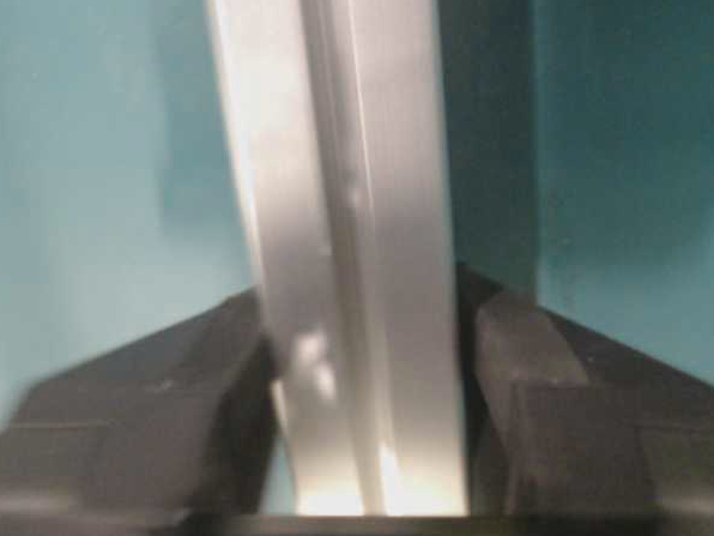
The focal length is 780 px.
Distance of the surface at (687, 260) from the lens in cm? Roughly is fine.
About 17 centimeters.
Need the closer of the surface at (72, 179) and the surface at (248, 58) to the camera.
The surface at (248, 58).
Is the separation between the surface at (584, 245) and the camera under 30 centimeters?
Yes.
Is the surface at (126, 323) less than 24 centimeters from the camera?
Yes.
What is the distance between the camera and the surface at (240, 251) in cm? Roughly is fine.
About 17 centimeters.
